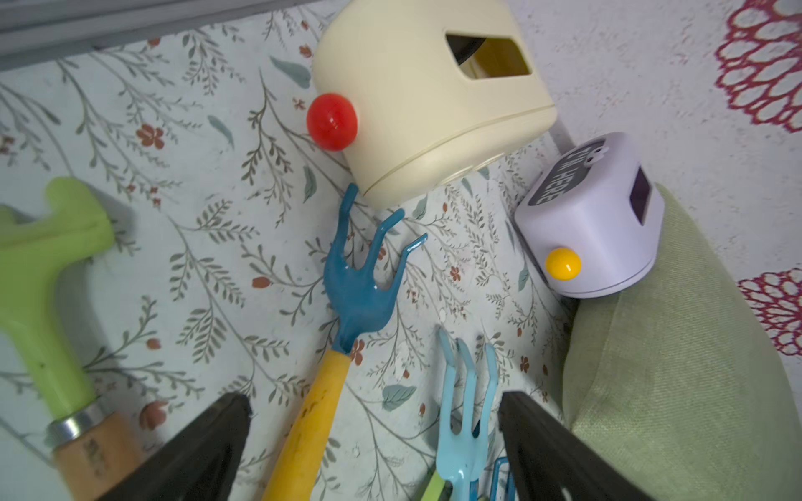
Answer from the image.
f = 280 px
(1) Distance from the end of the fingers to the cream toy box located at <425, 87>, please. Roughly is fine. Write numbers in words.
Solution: fourteen centimetres
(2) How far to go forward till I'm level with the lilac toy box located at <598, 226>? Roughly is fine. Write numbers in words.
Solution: seventeen centimetres
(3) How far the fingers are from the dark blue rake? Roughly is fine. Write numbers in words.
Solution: ten centimetres
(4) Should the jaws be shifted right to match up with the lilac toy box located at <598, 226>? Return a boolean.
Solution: true
